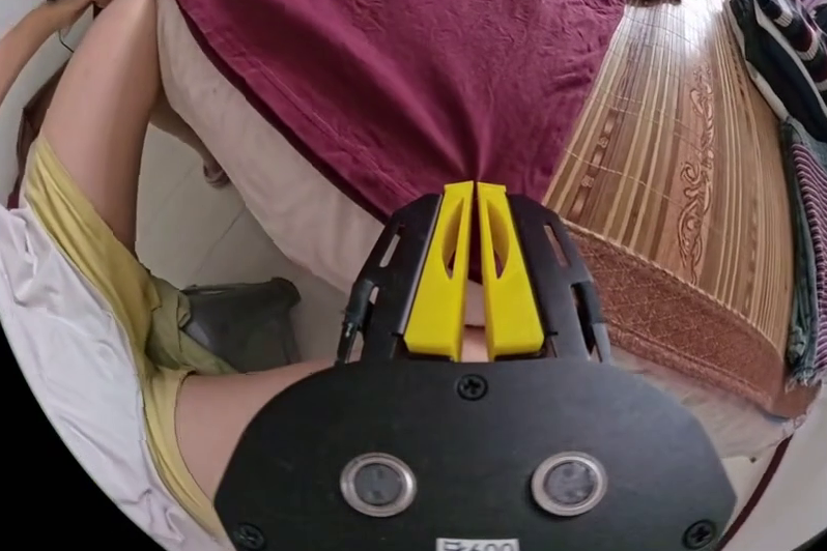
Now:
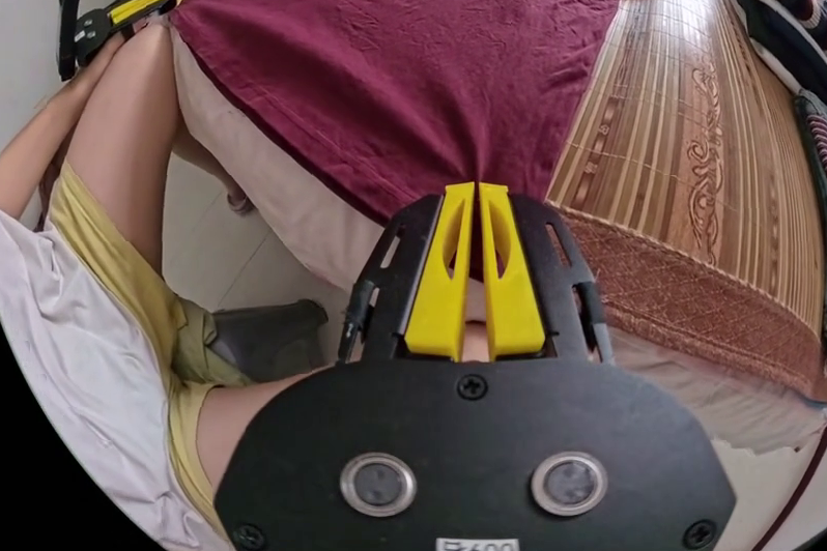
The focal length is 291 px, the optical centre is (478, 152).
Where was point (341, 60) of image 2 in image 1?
[341, 39]
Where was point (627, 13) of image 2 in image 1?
[631, 22]
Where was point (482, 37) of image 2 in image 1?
[490, 31]
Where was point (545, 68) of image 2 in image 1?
[550, 70]
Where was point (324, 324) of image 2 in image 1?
[297, 305]
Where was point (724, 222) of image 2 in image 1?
[708, 244]
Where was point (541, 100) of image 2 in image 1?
[544, 104]
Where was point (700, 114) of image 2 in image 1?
[694, 135]
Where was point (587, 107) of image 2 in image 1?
[588, 116]
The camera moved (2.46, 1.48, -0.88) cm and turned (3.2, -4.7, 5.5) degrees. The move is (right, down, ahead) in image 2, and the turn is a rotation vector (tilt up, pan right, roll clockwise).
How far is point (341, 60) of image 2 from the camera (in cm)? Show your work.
Match in image 1: (341, 39)
Lens distortion: too large to triangulate
Depth ~ 30.1 cm
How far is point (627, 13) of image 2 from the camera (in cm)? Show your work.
Match in image 1: (631, 22)
Lens distortion: too large to triangulate
Depth ~ 46.3 cm
